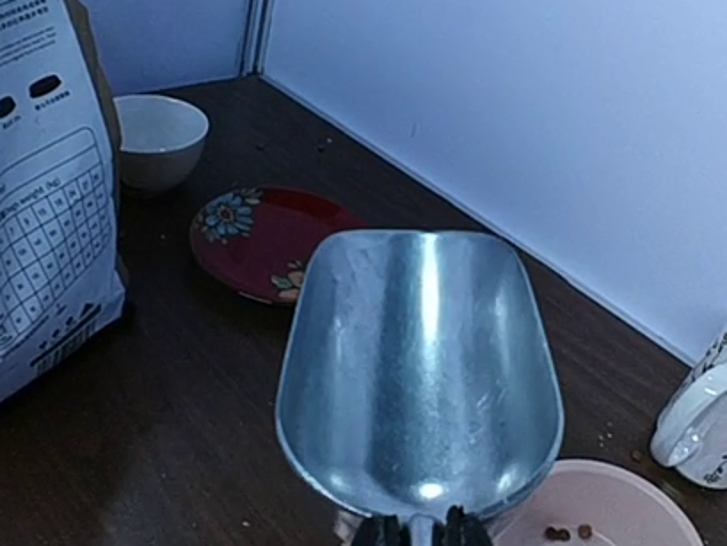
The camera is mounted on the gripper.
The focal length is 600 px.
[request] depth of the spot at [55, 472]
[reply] 30.7 centimetres
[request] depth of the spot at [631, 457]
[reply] 39.9 centimetres
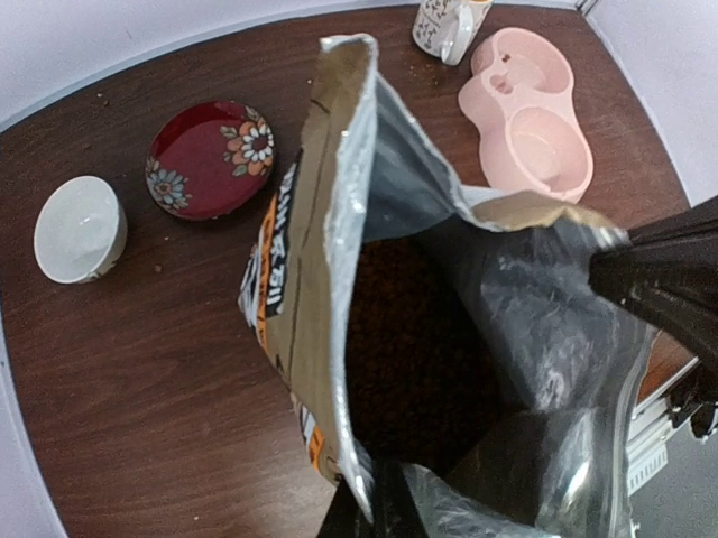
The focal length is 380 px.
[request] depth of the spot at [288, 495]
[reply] 35.4 centimetres
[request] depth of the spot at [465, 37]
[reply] 38.7 centimetres
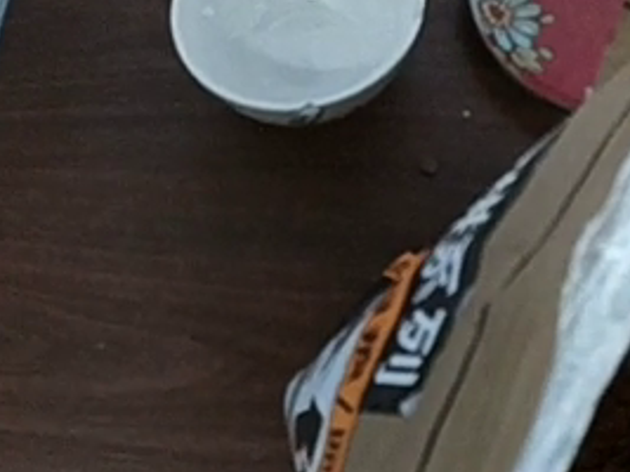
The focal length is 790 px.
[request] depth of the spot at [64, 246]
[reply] 41.1 centimetres
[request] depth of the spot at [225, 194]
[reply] 40.9 centimetres
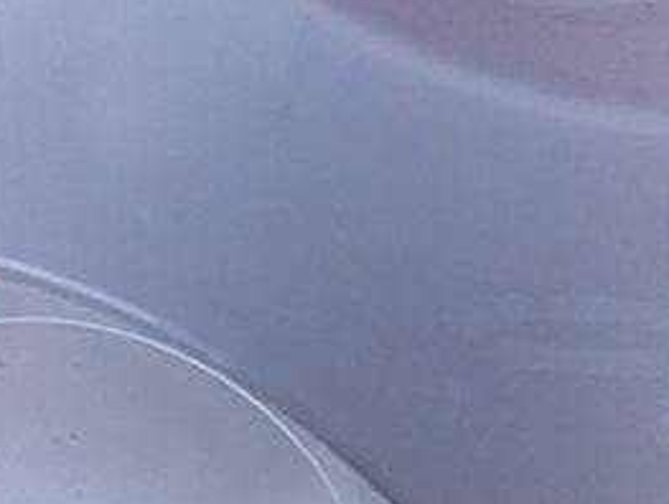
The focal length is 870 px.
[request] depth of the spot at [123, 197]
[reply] 6.6 centimetres
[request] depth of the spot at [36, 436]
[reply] 11.7 centimetres
